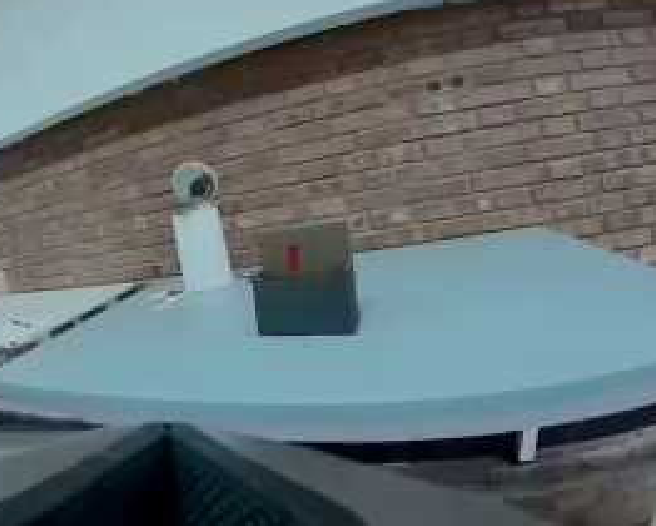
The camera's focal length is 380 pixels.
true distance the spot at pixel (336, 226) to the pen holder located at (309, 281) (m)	0.099
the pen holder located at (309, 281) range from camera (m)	0.576
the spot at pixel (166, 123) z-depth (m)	1.086
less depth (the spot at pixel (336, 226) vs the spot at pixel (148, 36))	spot at pixel (336, 226)
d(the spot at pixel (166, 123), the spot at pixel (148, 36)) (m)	0.283
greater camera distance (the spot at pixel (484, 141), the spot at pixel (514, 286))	spot at pixel (484, 141)
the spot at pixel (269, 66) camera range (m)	1.046
